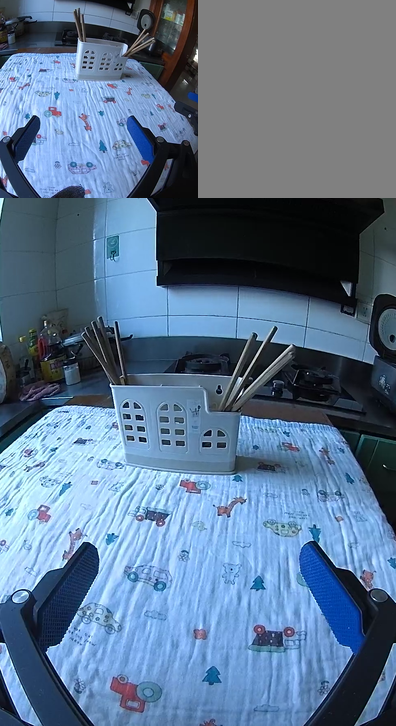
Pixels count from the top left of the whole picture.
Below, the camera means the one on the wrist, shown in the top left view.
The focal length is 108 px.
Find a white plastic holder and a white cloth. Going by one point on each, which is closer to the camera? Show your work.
White plastic holder: pixel (100, 60), depth ≈ 35.5 cm
White cloth: pixel (65, 99), depth ≈ 31.0 cm
Depths: 31.0 < 35.5
Closer to the camera: white cloth
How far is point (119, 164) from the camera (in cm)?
17.8
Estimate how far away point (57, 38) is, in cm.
82.6
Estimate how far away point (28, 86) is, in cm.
32.8
